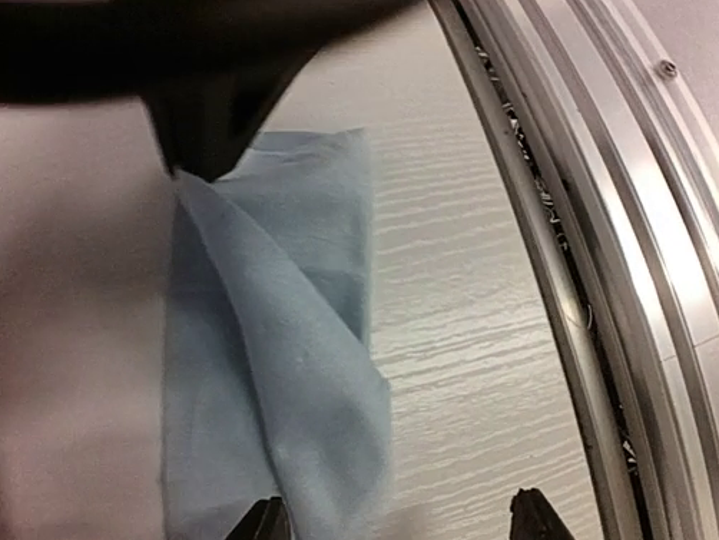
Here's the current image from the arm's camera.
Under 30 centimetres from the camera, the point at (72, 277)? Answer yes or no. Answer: yes
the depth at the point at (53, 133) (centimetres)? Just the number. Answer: 15.2
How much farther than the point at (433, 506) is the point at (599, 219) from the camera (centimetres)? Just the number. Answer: 3.1
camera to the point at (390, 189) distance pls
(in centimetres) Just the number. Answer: 16.3
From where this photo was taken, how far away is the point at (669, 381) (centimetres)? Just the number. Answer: 14.2
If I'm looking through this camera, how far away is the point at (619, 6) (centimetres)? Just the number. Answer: 20.1
